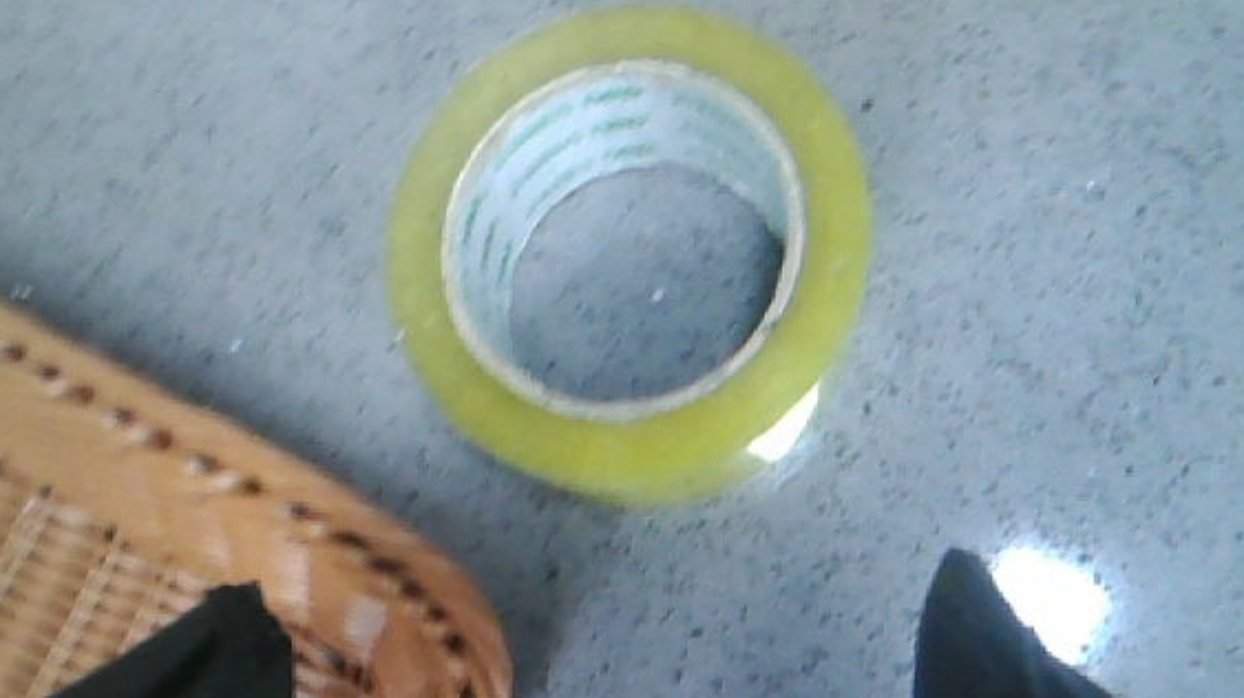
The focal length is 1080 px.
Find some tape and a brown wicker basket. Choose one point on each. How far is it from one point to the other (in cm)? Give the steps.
Tape: at (606, 93), depth ≈ 25.8 cm
Brown wicker basket: at (89, 502), depth ≈ 27.9 cm
Gap in the image plane ≈ 16.5 cm
Depth gap = 27.9 − 25.8 = 2.1 cm
Straight-line distance = √(gap in the image plane² + depth gap²) = √(16.5² + 2.1²) = 16.6 cm
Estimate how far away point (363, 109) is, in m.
0.313
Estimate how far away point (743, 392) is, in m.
0.231
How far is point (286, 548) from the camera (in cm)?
23.0
